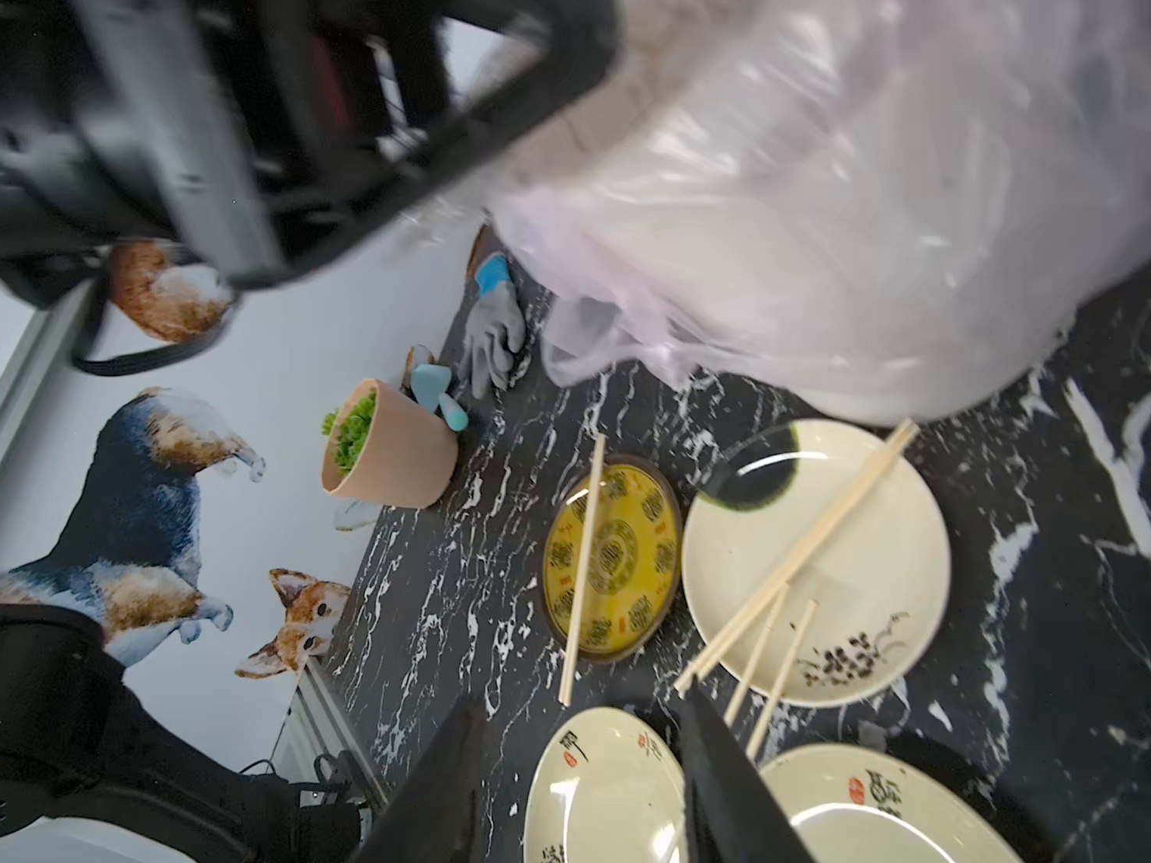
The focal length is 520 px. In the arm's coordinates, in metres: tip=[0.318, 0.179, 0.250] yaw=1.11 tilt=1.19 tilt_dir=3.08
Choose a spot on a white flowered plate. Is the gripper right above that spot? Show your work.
White flowered plate: at (876, 818)
Going straight down, the gripper lands at: (956, 758)
Error right in the picture: about -0.038 m
Error up in the picture: about -0.022 m
Picture right, in the arm's axes = (cos(yaw), sin(yaw)) = (cos(1.11), sin(1.11)) = (0.445, 0.896)
Picture up, in the arm's axes = (-sin(yaw), cos(yaw)) = (-0.896, 0.445)
Move = error right * picture right + error up * picture up = -0.038 * (0.445, 0.896) + (-0.022) * (-0.896, 0.445) = (0.003, -0.044) m
Target = tip + move = (0.318, 0.179) + (0.003, -0.044) = (0.321, 0.135) m
Length of the move = sqrt(0.003^2 + (-0.044)^2) = 0.044 m
Lined up (within 0.02 m)? 0.044 >= 0.02, so no
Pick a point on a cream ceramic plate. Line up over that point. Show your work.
Cream ceramic plate: at (876, 579)
Going straight down, the gripper lands at: (956, 758)
Error right in the picture: about -0.011 m
Error up in the picture: about 0.076 m
Picture right, in the arm's axes = (cos(yaw), sin(yaw)) = (cos(1.11), sin(1.11)) = (0.445, 0.896)
Picture up, in the arm's axes = (-sin(yaw), cos(yaw)) = (-0.896, 0.445)
Move = error right * picture right + error up * picture up = -0.011 * (0.445, 0.896) + 0.076 * (-0.896, 0.445) = (-0.073, 0.024) m
Target = tip + move = (0.318, 0.179) + (-0.073, 0.024) = (0.245, 0.203) m
Length of the move = sqrt((-0.073)^2 + 0.024^2) = 0.077 m
Lined up already (within 0.02 m)? 0.077 >= 0.02, so no
